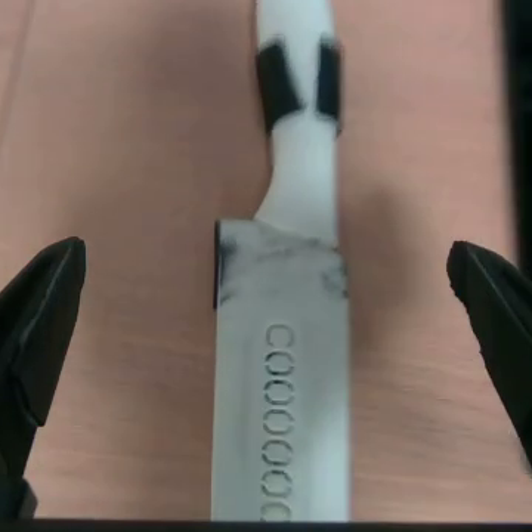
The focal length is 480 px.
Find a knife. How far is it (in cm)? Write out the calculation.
Location: (281, 393)
Opposite edges: (217, 260), (342, 260)
Size in the image = 342 - 217 = 125 px
Physical size ≈ 4.9 cm
Distance from the camera = focal length · physical size / size in the image = 480 · 4.9 / 125 = 18.8 cm
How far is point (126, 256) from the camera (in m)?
0.199
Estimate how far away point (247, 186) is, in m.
0.209
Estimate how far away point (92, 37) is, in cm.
23.0
